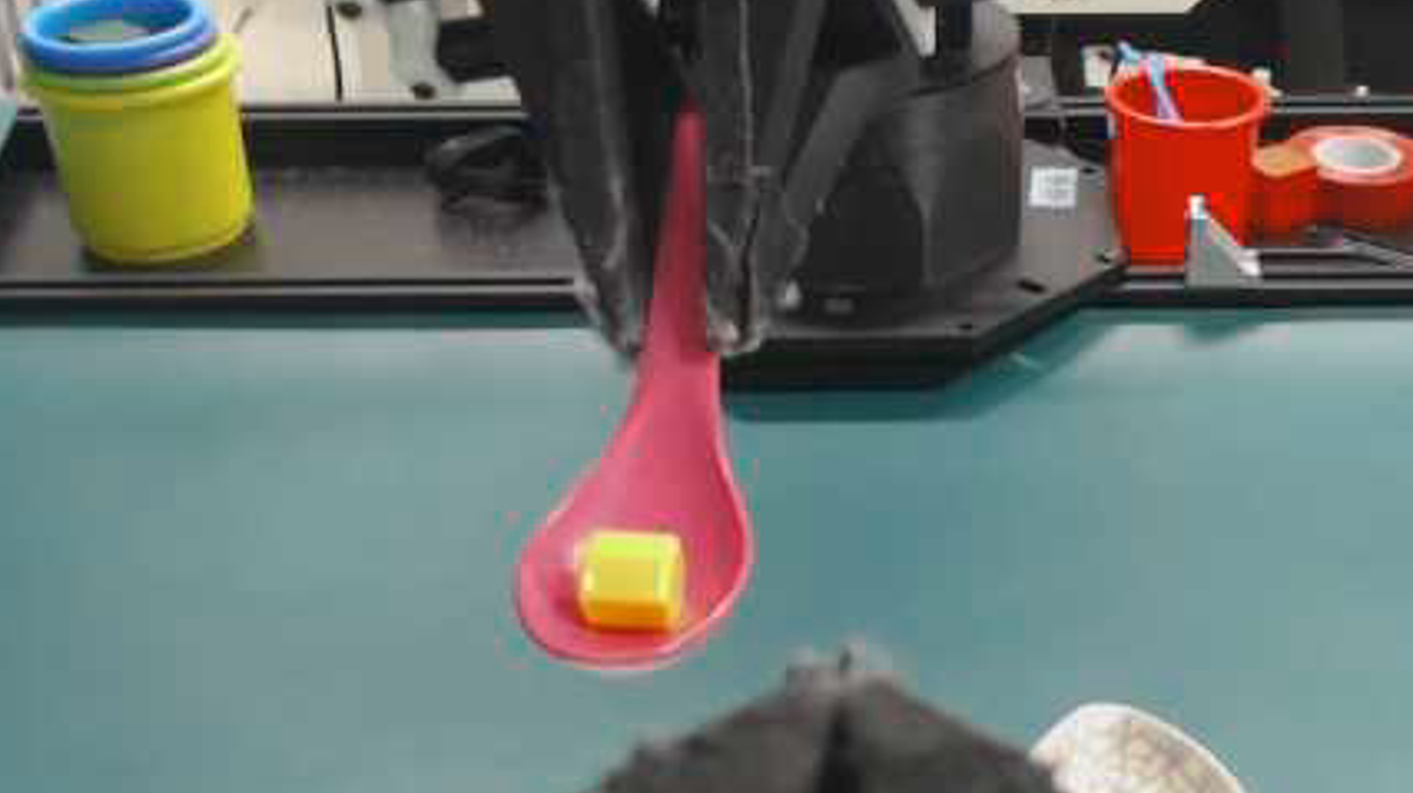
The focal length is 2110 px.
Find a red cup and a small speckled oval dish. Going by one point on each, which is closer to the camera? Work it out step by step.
Red cup: pixel (1189, 154), depth ≈ 81.2 cm
Small speckled oval dish: pixel (1155, 781), depth ≈ 53.2 cm
Depths: 53.2 < 81.2
Closer to the camera: small speckled oval dish
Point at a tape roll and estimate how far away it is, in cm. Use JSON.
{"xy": [1354, 174], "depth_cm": 86.4}
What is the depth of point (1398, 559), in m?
0.665
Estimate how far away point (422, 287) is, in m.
0.803
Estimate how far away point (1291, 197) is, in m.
0.859
